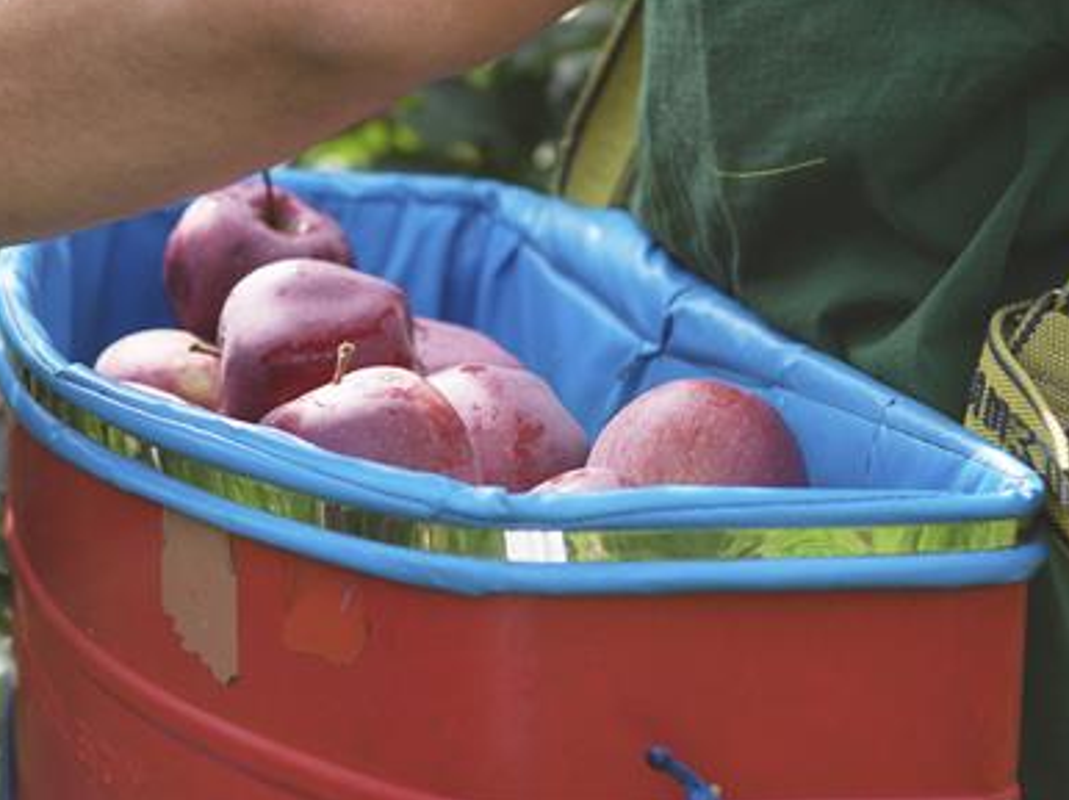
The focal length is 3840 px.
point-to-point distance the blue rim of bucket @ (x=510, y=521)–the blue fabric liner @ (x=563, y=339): 37.2 centimetres
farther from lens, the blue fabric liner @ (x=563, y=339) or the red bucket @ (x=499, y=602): the blue fabric liner
